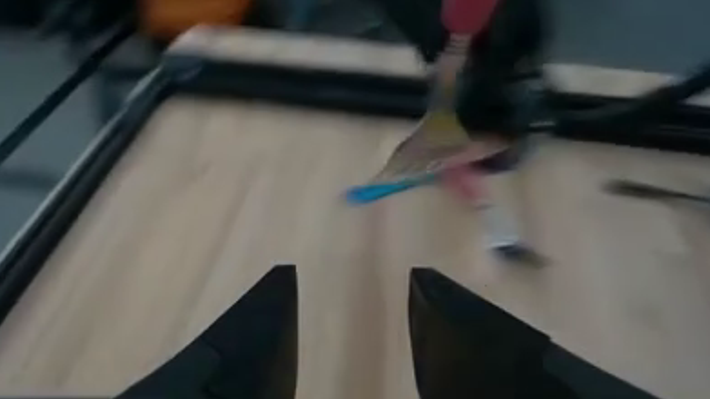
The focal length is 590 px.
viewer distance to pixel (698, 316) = 18.1 inches
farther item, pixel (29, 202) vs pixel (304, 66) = pixel (29, 202)
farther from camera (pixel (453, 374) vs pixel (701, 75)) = pixel (701, 75)
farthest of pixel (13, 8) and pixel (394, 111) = pixel (13, 8)
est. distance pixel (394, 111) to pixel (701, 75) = 11.9 inches
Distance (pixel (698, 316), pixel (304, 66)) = 18.7 inches
